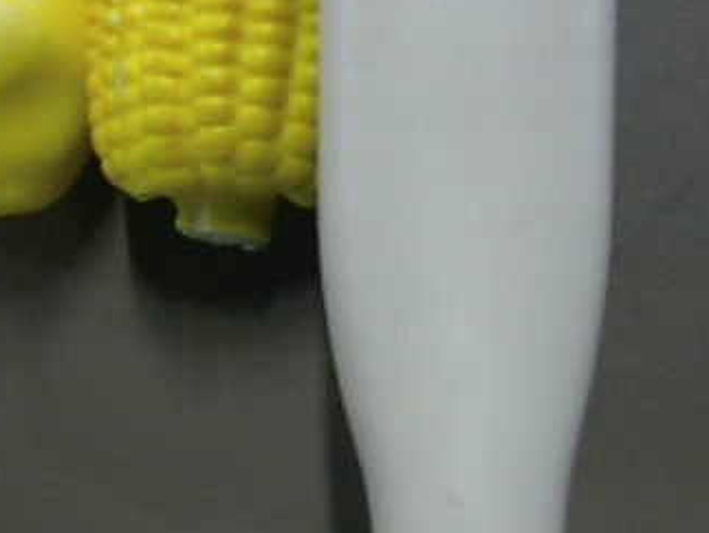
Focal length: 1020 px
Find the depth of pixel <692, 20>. approx. 187 millimeters
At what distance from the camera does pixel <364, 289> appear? approx. 119 millimeters
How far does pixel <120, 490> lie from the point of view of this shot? approx. 225 millimeters
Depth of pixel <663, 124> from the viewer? approx. 190 millimeters
